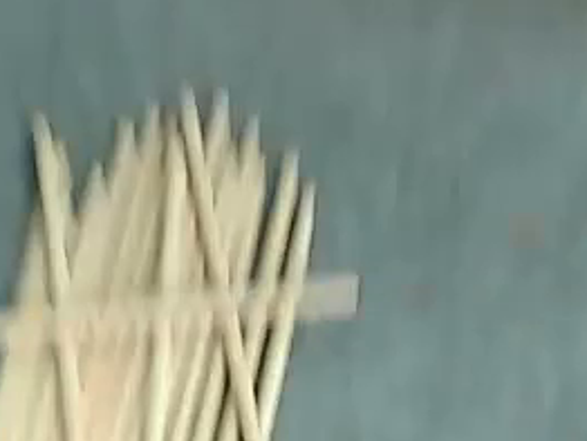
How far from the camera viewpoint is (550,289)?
37.0 centimetres

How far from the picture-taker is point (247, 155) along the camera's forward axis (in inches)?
14.23

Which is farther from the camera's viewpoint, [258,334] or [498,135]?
[498,135]

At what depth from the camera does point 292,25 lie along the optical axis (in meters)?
0.394

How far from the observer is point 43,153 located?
34.1 centimetres

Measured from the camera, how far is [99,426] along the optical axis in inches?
11.90

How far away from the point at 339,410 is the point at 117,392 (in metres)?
0.073

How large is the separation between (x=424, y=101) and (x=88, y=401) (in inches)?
6.89

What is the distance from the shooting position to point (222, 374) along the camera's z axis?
0.319 m

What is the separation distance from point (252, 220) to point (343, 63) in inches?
3.19

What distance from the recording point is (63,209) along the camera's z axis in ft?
1.093

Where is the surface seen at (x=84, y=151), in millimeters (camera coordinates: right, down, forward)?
(-72, -24, 346)

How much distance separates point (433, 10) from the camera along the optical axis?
415mm

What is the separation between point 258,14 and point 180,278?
117mm

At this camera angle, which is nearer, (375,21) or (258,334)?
(258,334)

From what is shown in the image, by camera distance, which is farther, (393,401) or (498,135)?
(498,135)

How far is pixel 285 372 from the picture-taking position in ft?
1.077

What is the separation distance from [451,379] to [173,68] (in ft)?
0.488

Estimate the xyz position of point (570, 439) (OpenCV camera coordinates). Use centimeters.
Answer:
(9.5, 7.5, 34.5)

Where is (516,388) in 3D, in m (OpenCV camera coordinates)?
(0.077, 0.058, 0.348)

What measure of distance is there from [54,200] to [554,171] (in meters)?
0.188
